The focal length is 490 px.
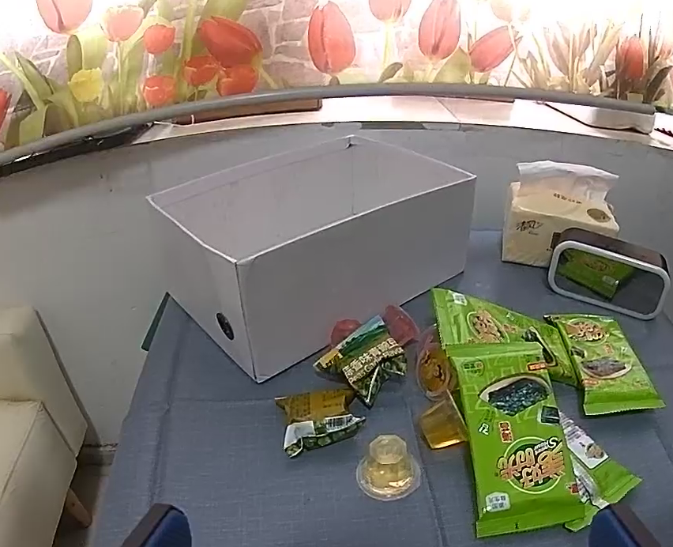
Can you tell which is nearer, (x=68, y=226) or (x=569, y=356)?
(x=569, y=356)

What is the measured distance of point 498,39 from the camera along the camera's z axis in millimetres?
604

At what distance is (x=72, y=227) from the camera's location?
2.376ft

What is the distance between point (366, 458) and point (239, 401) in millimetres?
129

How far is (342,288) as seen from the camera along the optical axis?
0.431 metres

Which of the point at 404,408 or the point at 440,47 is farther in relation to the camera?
the point at 440,47

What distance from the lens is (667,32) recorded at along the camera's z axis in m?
0.592

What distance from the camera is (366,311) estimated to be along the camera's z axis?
1.532 ft

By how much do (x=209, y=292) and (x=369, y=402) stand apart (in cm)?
16.7

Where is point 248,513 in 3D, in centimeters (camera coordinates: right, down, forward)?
(-6.5, 16.2, 30.4)

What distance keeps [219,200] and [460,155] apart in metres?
0.358

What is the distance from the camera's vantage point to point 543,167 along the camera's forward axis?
513mm

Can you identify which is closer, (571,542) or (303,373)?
(571,542)

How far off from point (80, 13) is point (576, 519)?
0.770 metres

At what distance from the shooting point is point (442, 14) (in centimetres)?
58.1

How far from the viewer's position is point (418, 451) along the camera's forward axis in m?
0.343

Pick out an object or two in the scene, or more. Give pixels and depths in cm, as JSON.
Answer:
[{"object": "black clock", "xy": [607, 283], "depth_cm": 47.5}, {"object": "tissue box", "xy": [556, 211], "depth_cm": 52.7}, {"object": "open white box", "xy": [323, 262], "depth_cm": 40.4}]

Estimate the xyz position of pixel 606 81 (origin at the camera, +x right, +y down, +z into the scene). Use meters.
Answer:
(0.408, -0.327, 0.646)
